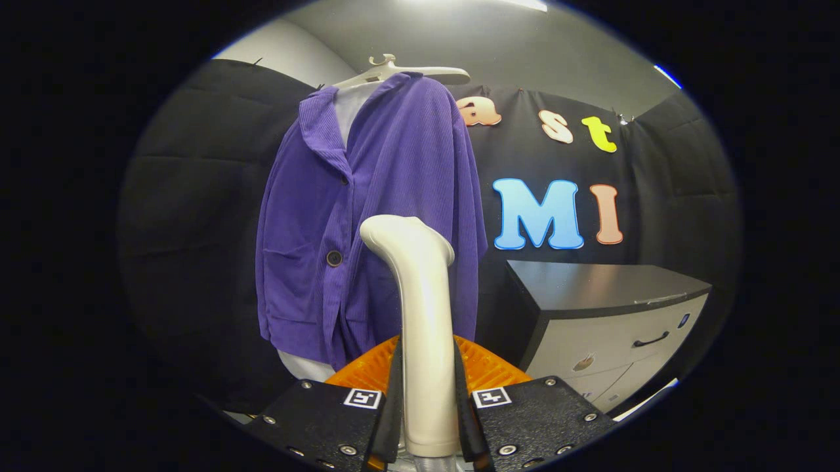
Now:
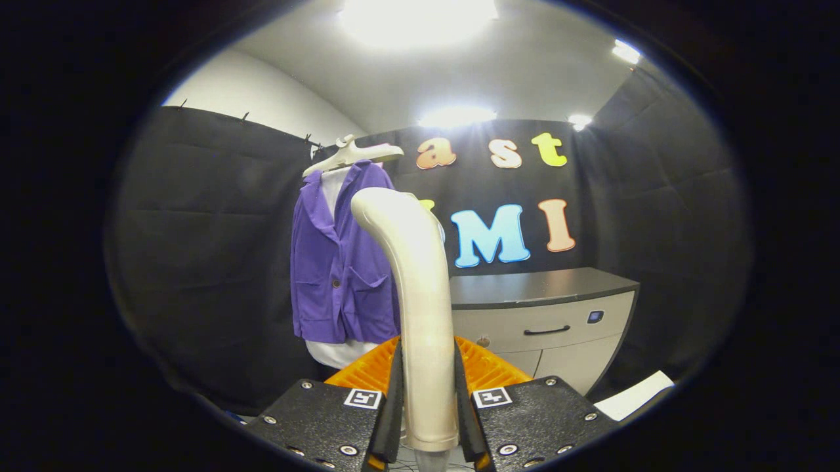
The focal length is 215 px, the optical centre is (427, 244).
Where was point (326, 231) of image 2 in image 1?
[329, 155]
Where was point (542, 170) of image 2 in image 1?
[593, 152]
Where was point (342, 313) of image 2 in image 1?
[343, 319]
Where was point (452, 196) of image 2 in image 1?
[496, 160]
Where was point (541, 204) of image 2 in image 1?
[592, 188]
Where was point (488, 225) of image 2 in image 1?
[539, 200]
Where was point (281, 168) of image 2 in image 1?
[281, 114]
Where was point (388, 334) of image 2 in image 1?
hidden
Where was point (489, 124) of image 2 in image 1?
[537, 95]
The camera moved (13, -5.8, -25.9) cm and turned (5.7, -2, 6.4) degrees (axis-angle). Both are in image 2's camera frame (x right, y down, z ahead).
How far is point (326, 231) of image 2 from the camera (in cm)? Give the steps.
In image 1: (329, 155)
Lens distortion: too large to triangulate
Estimated depth ≈ 52.8 cm
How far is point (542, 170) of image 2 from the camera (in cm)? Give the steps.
In image 1: (593, 152)
Lens distortion: too large to triangulate
Estimated depth ≈ 94.8 cm
